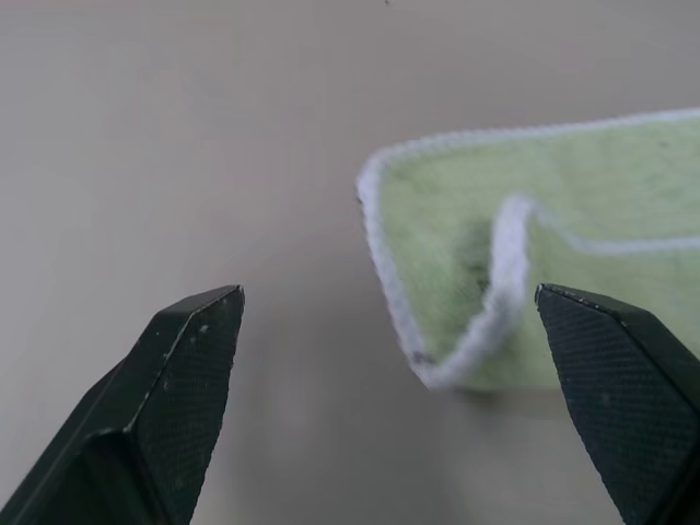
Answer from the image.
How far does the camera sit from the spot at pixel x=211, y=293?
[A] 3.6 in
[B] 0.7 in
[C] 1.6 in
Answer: [A]
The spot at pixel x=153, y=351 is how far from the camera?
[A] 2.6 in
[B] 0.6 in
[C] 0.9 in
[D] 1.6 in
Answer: [A]
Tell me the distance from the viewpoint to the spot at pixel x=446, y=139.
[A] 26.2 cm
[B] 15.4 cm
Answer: [B]
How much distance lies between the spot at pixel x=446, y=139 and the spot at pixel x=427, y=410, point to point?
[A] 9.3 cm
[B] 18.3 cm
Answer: [A]
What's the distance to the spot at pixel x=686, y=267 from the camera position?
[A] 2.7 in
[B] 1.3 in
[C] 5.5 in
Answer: [C]
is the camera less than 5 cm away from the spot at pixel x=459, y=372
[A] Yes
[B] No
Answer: [B]
